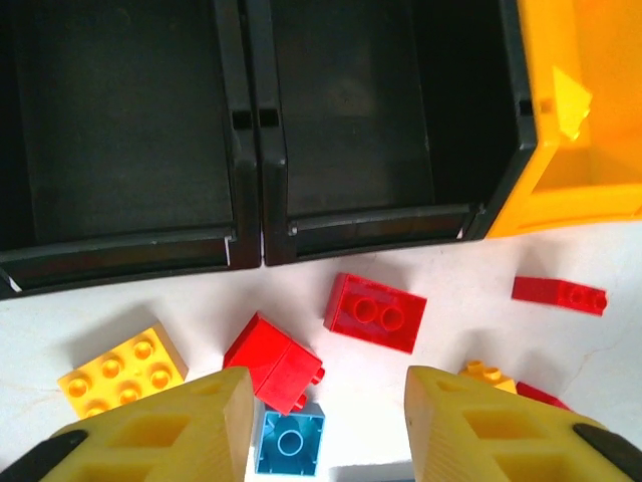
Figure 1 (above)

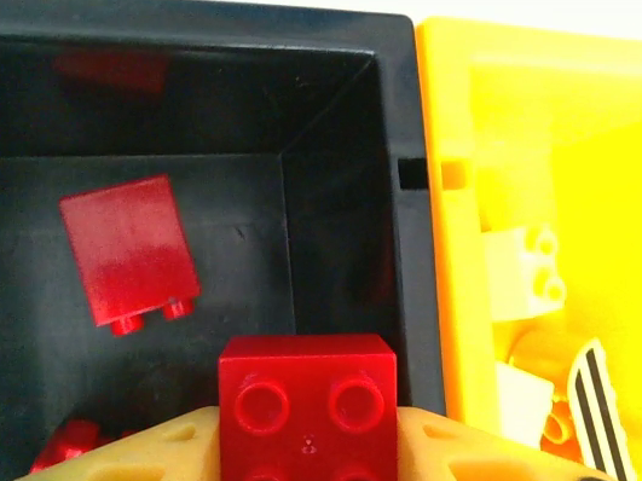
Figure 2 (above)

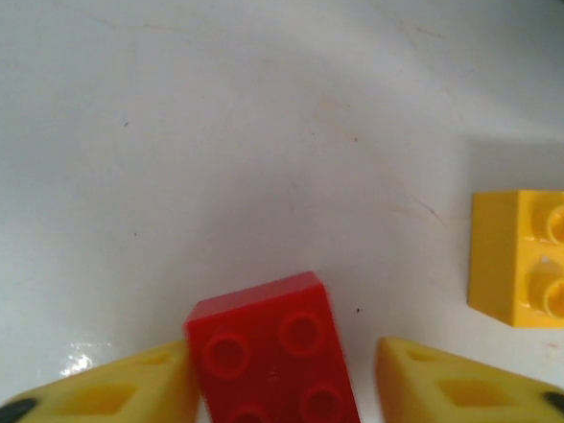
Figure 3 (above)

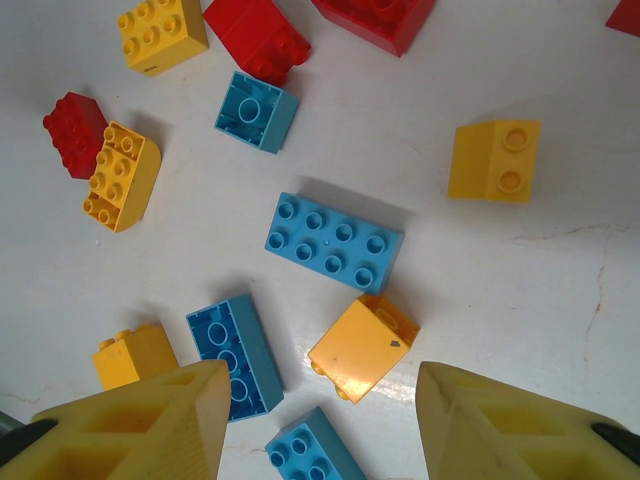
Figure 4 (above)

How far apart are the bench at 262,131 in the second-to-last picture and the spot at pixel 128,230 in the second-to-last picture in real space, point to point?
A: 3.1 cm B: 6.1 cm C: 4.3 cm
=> C: 4.3 cm
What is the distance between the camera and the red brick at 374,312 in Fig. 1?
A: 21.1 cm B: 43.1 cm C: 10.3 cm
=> A: 21.1 cm
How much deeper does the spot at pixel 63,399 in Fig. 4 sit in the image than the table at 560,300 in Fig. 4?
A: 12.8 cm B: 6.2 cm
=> A: 12.8 cm
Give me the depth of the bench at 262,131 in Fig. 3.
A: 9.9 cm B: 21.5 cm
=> A: 9.9 cm
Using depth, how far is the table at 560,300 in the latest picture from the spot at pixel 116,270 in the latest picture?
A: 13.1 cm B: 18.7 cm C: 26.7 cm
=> C: 26.7 cm
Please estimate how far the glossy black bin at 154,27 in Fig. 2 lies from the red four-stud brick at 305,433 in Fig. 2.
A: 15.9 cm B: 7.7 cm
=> B: 7.7 cm
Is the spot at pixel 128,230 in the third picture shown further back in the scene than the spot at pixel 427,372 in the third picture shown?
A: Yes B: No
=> A: Yes
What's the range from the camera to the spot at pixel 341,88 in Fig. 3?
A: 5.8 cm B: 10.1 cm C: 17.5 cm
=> B: 10.1 cm
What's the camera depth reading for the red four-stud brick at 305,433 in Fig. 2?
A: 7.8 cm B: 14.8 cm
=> A: 7.8 cm
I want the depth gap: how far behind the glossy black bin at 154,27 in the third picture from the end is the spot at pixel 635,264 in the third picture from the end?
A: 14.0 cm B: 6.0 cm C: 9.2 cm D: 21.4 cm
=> C: 9.2 cm
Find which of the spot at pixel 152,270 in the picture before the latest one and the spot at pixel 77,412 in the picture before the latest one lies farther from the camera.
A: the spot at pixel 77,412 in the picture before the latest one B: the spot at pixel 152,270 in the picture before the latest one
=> B: the spot at pixel 152,270 in the picture before the latest one
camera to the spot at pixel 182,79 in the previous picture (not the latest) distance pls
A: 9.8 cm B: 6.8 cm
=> A: 9.8 cm
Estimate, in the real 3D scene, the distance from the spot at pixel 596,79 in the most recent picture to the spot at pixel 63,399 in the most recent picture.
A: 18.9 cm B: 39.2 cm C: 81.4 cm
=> B: 39.2 cm
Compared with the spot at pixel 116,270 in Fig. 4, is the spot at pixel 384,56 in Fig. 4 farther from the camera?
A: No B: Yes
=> A: No
